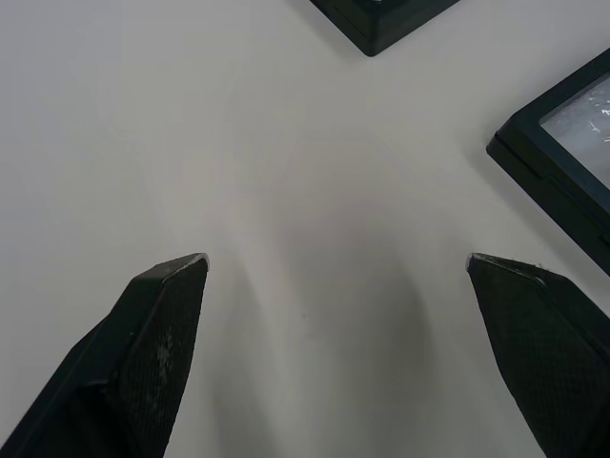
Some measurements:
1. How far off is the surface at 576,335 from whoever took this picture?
60 mm
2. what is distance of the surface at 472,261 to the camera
96 mm
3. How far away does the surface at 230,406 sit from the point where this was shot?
111 mm
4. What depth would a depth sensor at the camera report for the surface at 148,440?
62 mm
